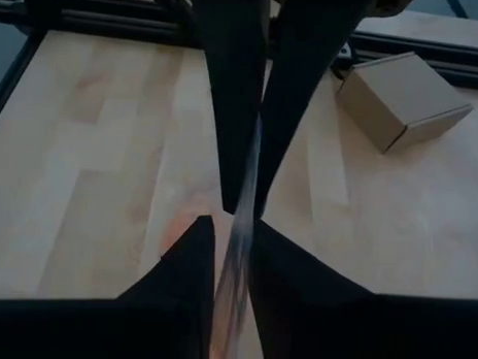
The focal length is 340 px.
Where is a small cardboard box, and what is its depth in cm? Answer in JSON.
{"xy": [402, 102], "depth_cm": 38.9}
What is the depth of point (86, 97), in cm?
42.7
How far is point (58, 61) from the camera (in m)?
0.46
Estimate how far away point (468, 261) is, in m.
0.34
